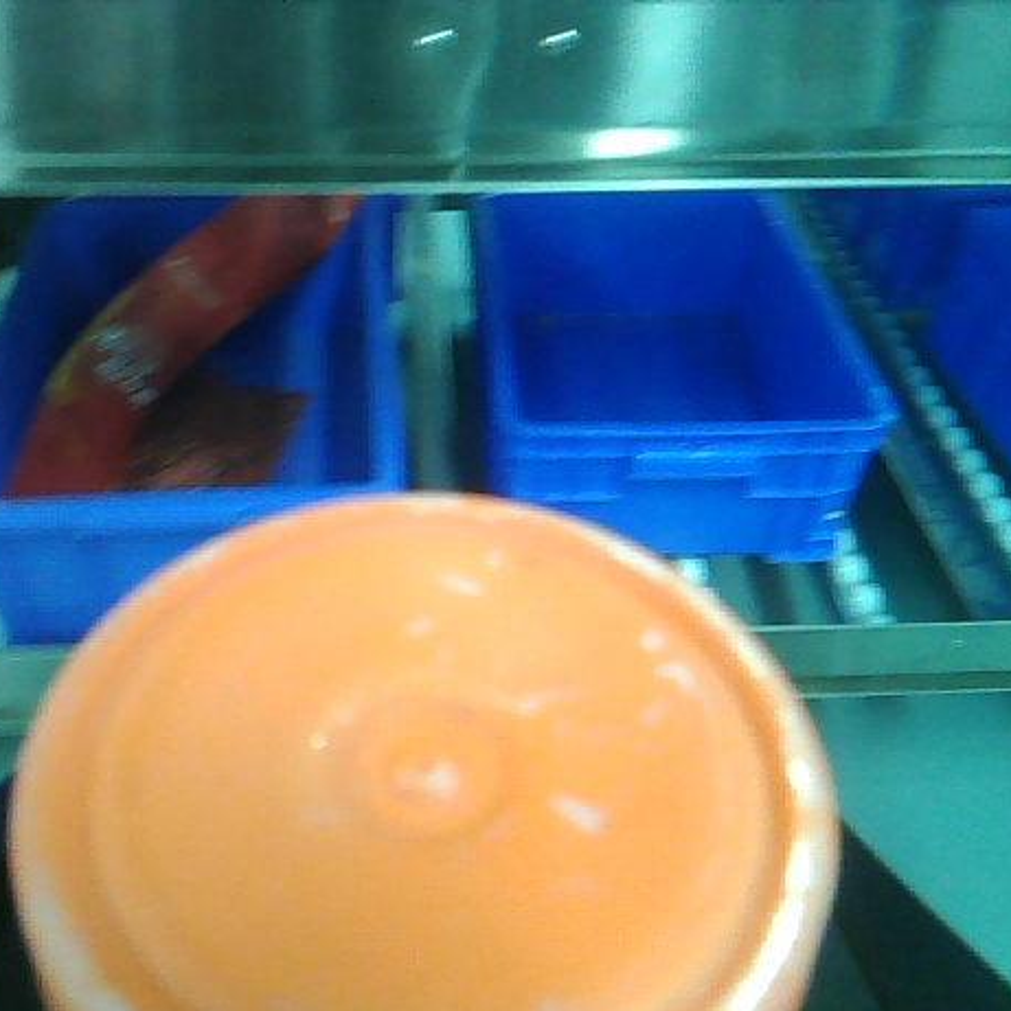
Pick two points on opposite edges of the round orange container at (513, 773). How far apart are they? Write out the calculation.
Physical span ≈ 6.8 cm
Endpoints: (16, 773), (830, 773)
Span in the image = 830 - 16 = 814 px
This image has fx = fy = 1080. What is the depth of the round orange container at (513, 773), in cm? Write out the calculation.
Distance = focal length * physical span / span in the image = 1080 * 6.8 / 814 = 9.0 cm
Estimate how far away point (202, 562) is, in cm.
11.5
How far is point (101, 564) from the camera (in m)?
0.930
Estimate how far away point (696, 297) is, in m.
1.319
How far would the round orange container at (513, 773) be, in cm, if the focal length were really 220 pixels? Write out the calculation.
Distance = focal length * physical span / span in the image = 220 * 6.8 / 814 = 1.8 cm
